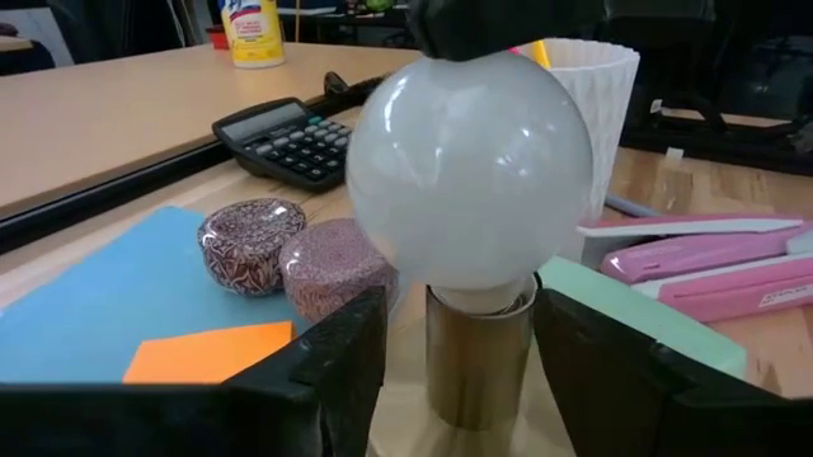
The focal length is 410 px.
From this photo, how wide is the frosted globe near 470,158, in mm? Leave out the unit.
51
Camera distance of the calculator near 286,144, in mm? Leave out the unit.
410
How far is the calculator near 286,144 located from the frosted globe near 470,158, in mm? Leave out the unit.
370
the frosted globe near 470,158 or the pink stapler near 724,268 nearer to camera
frosted globe
